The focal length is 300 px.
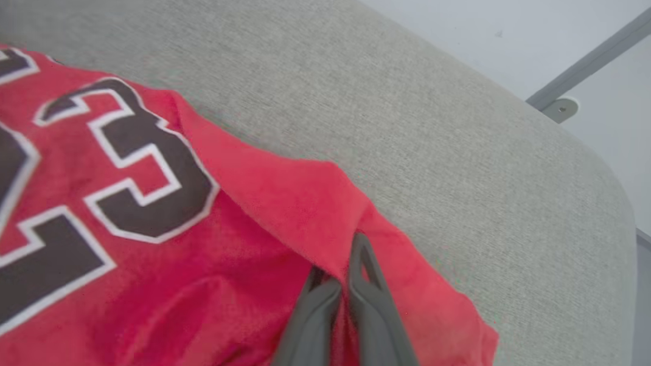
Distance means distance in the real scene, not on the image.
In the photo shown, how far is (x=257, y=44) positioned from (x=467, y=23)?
311 mm

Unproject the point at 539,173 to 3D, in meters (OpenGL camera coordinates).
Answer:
(0.194, 0.009, -0.265)

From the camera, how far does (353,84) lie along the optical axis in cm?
23.2

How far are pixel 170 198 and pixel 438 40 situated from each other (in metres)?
0.428

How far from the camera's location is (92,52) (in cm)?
18.2

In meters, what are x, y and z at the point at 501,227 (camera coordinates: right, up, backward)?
(0.136, -0.034, -0.228)

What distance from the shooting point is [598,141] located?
1.713ft

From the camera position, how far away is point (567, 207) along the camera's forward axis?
0.263 metres

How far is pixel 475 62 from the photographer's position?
434 mm

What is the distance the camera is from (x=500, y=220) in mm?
229

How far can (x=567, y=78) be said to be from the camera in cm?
41.6

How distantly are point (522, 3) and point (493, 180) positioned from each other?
0.825 ft

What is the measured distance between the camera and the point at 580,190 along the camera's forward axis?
279 millimetres

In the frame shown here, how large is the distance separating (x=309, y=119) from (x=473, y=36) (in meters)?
0.324

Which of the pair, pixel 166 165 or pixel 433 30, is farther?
pixel 433 30

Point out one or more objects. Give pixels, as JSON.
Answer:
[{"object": "red cloth", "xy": [314, 203]}]

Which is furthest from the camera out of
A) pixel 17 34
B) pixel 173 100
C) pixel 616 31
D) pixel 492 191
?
pixel 616 31

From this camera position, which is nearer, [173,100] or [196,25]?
[173,100]
